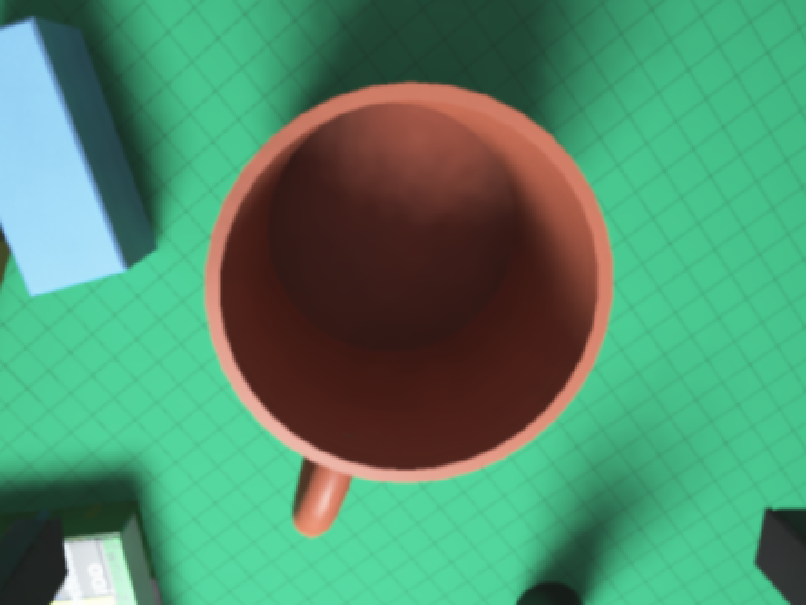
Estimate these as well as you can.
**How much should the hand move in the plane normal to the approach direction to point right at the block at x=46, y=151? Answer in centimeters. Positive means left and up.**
9.0, 5.1

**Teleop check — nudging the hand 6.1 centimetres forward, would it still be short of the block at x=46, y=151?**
Yes.

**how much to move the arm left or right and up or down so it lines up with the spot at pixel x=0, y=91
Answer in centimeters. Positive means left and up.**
9.9, 6.6

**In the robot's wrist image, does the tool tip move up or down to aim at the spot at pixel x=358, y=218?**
up

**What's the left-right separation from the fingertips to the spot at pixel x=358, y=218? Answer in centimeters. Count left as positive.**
0.6

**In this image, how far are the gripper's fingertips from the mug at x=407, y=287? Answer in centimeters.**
13.7

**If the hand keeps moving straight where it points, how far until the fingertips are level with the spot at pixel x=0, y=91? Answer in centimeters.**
10.8

